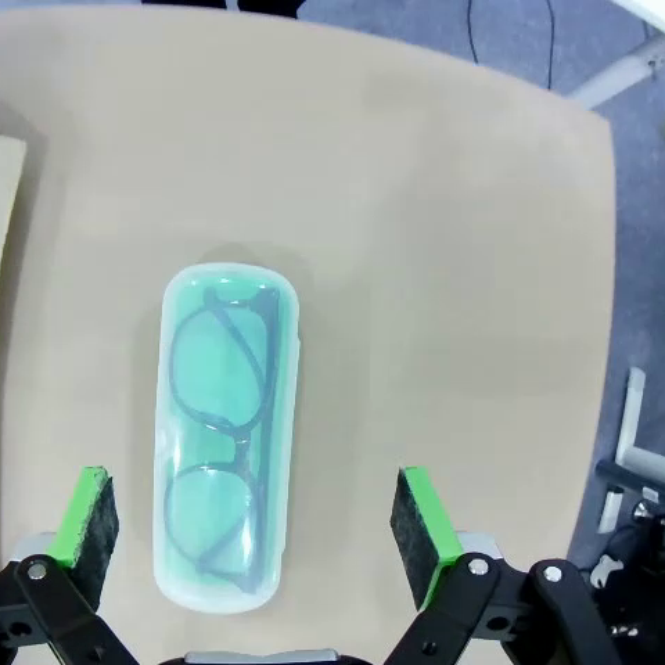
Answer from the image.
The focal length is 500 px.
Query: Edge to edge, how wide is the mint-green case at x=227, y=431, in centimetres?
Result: 6.5 centimetres
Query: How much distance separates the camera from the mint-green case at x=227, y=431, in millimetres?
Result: 219 millimetres
